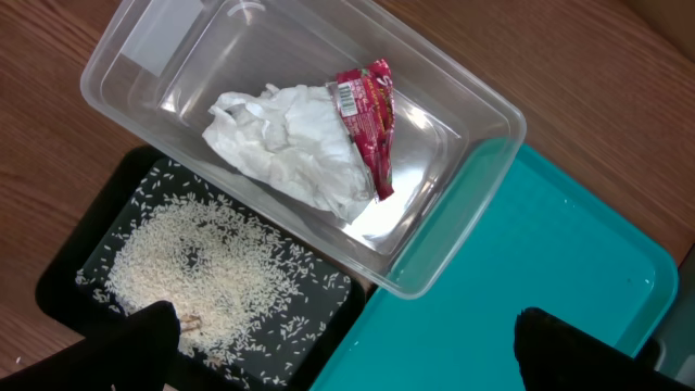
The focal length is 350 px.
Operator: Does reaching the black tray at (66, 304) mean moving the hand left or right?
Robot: Left.
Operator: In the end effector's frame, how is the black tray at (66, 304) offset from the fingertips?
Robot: Left 11.3 inches; down 7.2 inches; forward 7.8 inches.
